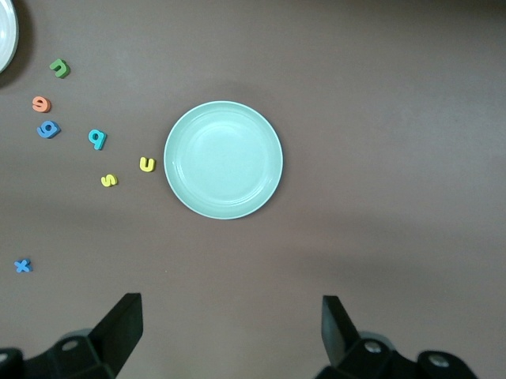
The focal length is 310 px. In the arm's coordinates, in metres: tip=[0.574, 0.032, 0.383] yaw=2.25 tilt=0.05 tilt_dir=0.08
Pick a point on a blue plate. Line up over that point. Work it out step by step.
Blue plate: pixel (224, 154)
Where the gripper would land: (252, 191)
Error right in the image ≈ -0.048 m
Error up in the image ≈ 0.065 m
Image right, in the arm's axes = (cos(yaw), sin(yaw)) = (cos(2.25), sin(2.25)) = (-0.628, 0.778)
Image up, in the arm's axes = (-sin(yaw), cos(yaw)) = (-0.778, -0.628)
Move = error right * image right + error up * image up = -0.048 * (-0.628, 0.778) + 0.065 * (-0.778, -0.628) = (-0.020, -0.078) m
Goal = tip + move = (0.574, 0.032) + (-0.020, -0.078) = (0.554, -0.046) m
Length of the move = sqrt((-0.020)^2 + (-0.078)^2) = 0.081 m
Lined up already (within 0.02 m)? 0.081 >= 0.02, so no
